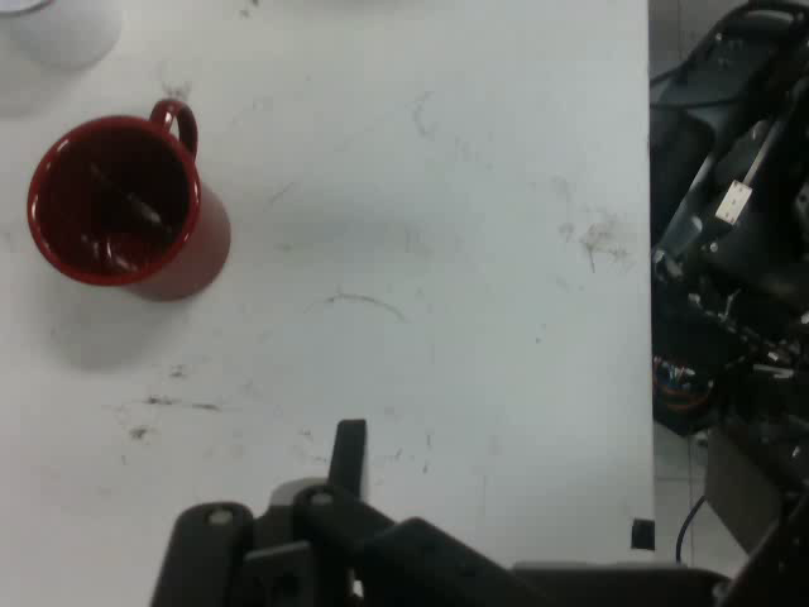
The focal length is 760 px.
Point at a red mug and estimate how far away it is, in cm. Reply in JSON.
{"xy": [120, 204], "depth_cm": 52.6}
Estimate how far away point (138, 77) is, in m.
0.553
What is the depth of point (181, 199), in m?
0.522
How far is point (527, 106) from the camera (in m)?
0.533
